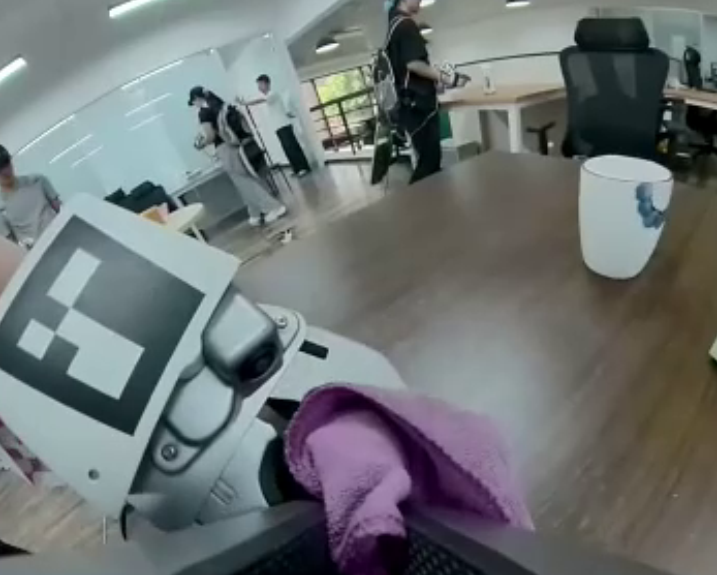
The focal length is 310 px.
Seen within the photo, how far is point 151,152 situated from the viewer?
3968mm

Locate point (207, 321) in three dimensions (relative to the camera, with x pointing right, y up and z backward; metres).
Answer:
(-0.050, -0.010, -0.098)

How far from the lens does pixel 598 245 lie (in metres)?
0.238

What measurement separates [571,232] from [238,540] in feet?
1.316

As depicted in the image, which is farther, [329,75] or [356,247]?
[329,75]

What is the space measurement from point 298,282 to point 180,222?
118.3 cm

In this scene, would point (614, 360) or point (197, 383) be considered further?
point (614, 360)

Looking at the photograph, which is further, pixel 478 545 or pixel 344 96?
pixel 344 96

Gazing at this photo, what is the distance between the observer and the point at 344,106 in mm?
4849

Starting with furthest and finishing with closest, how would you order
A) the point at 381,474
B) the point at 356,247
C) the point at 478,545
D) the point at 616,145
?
1. the point at 616,145
2. the point at 356,247
3. the point at 381,474
4. the point at 478,545

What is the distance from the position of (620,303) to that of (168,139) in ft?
17.315

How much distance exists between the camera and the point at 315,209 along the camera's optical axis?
3.455 m

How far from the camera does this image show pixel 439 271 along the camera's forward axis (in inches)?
12.94

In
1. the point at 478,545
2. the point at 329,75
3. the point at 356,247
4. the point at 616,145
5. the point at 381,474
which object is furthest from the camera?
the point at 329,75

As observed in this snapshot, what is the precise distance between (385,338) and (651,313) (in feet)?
0.747

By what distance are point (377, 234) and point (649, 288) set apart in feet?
1.102

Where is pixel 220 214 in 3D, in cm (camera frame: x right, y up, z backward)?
(-189.1, 104.9, -417.0)

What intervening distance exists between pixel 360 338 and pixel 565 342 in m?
0.169

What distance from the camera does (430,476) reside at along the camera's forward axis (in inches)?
3.70

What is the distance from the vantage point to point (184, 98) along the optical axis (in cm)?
398.6

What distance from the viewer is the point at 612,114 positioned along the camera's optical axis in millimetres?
1194

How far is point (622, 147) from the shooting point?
3.959 ft

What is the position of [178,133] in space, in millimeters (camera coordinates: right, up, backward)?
(-2552, 2293, -4087)
